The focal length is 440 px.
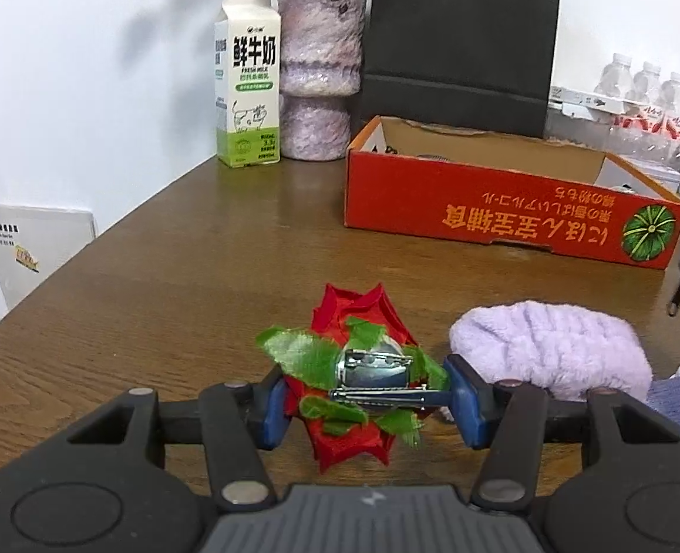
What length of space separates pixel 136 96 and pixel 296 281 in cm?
61.2

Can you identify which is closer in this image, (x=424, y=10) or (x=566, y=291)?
(x=566, y=291)

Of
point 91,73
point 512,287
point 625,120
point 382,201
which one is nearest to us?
point 512,287

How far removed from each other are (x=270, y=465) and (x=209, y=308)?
128mm

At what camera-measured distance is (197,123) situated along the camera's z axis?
27.58 inches

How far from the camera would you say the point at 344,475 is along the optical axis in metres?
0.166

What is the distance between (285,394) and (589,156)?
0.555 m

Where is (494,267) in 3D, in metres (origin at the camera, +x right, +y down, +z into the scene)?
(0.123, -0.007, 0.334)

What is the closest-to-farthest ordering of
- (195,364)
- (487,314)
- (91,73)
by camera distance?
1. (487,314)
2. (195,364)
3. (91,73)

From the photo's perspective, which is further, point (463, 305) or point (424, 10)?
point (424, 10)

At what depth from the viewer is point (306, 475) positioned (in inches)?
6.53

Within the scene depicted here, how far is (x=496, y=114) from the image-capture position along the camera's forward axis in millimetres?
526

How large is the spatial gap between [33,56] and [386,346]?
3.194 feet

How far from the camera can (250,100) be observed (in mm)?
521

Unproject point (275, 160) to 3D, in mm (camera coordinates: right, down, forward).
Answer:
(-90, -157, 577)

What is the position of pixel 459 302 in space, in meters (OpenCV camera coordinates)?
(0.080, 0.018, 0.287)

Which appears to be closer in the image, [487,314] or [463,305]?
[487,314]

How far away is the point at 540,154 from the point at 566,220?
22.3 centimetres

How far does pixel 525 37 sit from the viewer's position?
0.469 metres

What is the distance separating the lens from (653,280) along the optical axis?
323mm

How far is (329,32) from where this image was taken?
499 millimetres

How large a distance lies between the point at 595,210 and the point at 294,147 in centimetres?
40.5

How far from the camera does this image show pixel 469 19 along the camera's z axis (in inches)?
18.79
